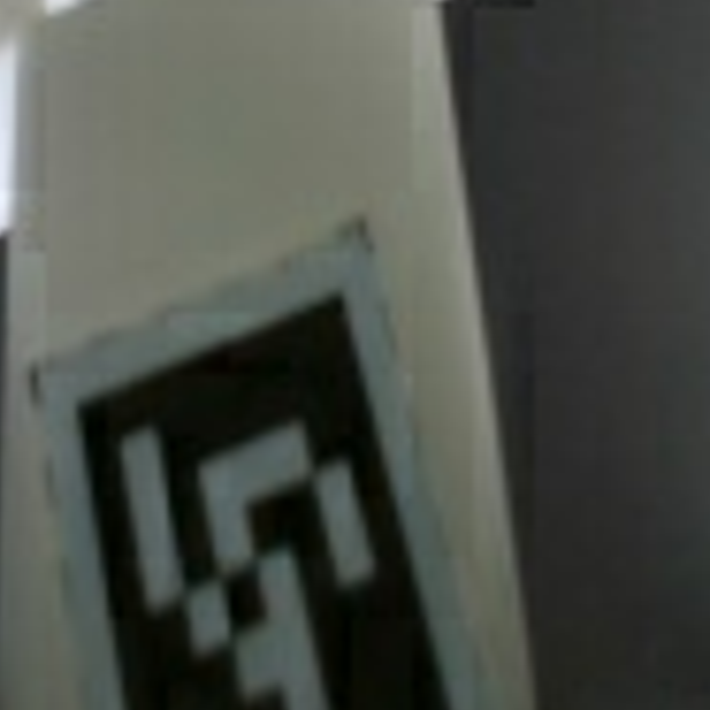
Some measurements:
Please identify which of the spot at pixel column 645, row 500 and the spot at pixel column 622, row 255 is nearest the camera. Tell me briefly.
The spot at pixel column 622, row 255 is in front.
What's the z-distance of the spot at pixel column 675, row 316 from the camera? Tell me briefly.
The spot at pixel column 675, row 316 sits about 0.291 metres away.
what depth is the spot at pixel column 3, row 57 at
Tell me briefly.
Its depth is about 0.168 metres.
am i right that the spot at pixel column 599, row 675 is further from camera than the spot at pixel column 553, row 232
Yep.
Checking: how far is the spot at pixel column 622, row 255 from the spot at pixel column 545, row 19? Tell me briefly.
Around 0.051 metres.
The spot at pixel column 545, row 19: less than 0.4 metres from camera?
Yep.
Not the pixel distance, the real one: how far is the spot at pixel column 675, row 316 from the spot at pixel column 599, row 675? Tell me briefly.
~0.088 metres
